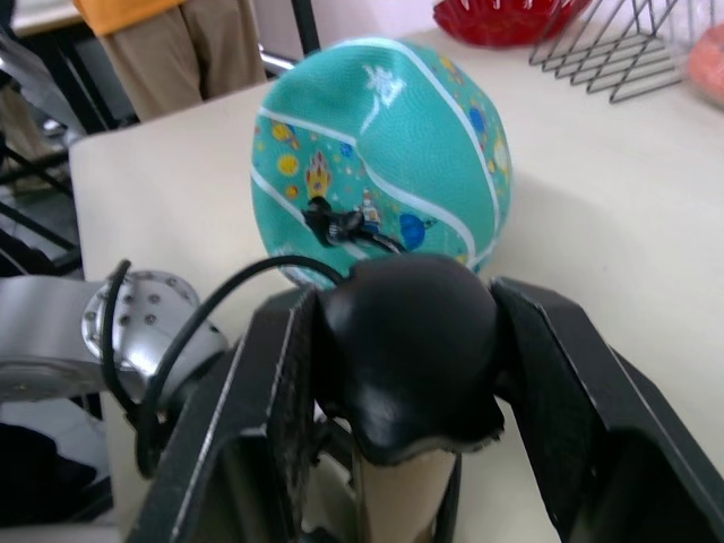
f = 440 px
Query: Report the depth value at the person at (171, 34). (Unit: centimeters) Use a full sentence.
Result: In this image, the depth of the person at (171, 34) is roughly 99.0 centimeters.
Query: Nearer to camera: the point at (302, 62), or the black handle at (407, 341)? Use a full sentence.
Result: Comparing the point at (302, 62) and the black handle at (407, 341), the smaller distance from the camera belongs to the black handle at (407, 341).
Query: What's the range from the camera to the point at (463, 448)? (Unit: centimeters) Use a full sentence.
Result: From the viewpoint of this photo, the point at (463, 448) is 7.6 centimeters away.
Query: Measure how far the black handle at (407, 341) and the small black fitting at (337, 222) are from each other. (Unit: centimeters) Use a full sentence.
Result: From the black handle at (407, 341) to the small black fitting at (337, 222) it is 17.8 centimeters.
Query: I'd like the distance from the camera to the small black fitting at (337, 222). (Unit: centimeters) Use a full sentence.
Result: Measured from the camera, the small black fitting at (337, 222) is 25.1 centimeters away.
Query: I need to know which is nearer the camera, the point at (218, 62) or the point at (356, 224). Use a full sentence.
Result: Of the point at (356, 224) and the point at (218, 62), the one nearer the lens is the point at (356, 224).
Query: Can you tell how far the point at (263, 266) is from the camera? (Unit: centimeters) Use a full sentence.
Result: From the lens, the point at (263, 266) is about 20.9 centimeters away.
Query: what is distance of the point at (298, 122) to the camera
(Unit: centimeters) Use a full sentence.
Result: The point at (298, 122) is at a depth of 28.4 centimeters.
